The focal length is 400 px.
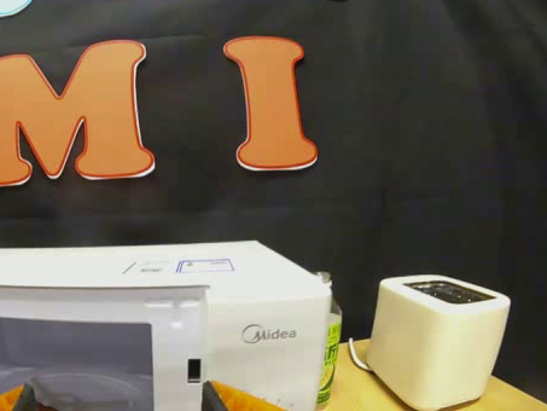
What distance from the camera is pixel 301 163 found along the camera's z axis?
73.3 centimetres

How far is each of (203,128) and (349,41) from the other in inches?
15.91

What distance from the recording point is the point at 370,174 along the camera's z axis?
0.77m

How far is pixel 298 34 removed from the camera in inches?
29.11

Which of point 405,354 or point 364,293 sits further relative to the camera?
point 364,293

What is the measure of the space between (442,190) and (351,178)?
0.772ft

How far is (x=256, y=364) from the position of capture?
224mm

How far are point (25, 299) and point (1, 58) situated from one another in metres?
0.68

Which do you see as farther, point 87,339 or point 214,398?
point 87,339

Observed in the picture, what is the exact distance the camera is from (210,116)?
69.4 centimetres

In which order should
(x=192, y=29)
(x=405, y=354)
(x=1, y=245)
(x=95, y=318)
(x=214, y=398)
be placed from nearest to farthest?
(x=214, y=398), (x=95, y=318), (x=405, y=354), (x=1, y=245), (x=192, y=29)

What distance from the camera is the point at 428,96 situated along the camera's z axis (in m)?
0.80

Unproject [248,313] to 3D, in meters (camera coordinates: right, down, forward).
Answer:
(-0.012, 0.072, 0.222)

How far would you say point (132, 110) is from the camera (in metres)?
0.66

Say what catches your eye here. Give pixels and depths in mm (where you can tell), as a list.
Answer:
- white toaster (436,342)
- glass turntable (116,401)
- white microwave (257,304): 223 mm

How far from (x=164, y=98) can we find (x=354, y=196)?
422mm

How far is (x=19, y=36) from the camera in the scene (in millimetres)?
600

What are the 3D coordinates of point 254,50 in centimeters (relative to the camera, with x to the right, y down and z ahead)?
(-1.4, -34.6, 71.5)
